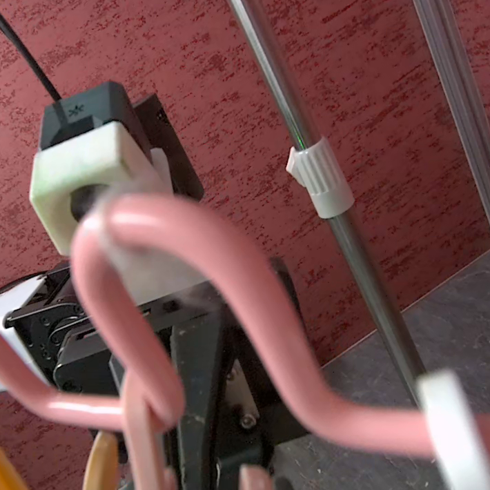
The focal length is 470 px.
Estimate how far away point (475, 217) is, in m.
0.841
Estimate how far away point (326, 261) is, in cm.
80.1
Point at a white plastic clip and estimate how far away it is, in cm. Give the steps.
Pixel: (314, 168)
Opposite edges: (305, 150), (335, 216)
Apparent span = sqrt((335 - 305)**2 + (216 - 150)**2) = 72 px
Actual span ~ 4.9 cm
Distance from the camera = focal length * actual span / apparent span = 470 * 4.9 / 72 = 32.0 cm
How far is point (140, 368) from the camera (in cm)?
7.0
